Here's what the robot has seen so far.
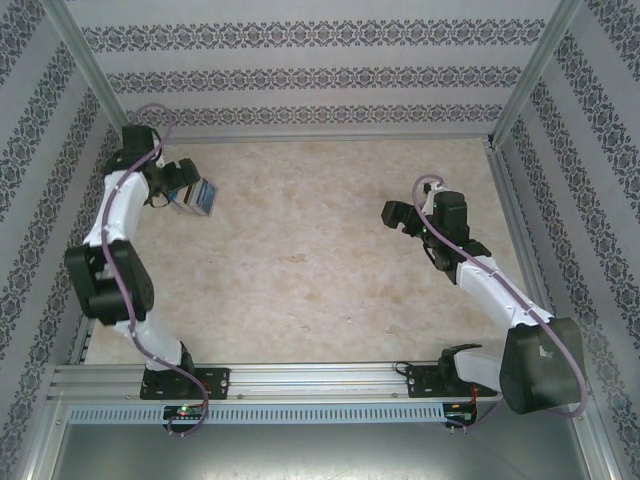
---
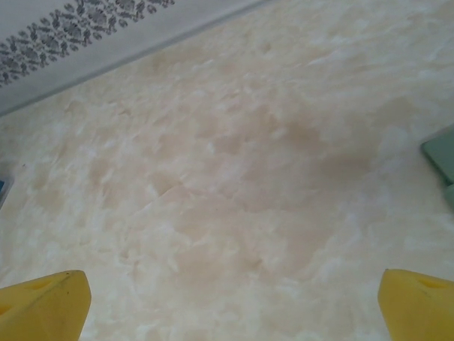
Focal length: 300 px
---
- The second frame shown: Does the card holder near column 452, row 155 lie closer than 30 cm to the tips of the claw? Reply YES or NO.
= YES
